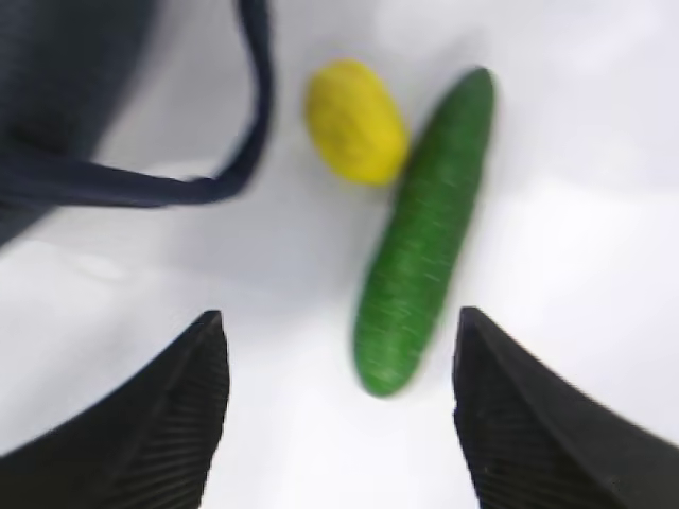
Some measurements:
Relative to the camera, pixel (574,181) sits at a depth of 12.4 in.
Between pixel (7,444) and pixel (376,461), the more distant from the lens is pixel (7,444).
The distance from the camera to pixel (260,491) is 12.5 in.
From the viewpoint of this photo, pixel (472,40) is 14.5 in away.
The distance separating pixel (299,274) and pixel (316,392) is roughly 3.1 in.
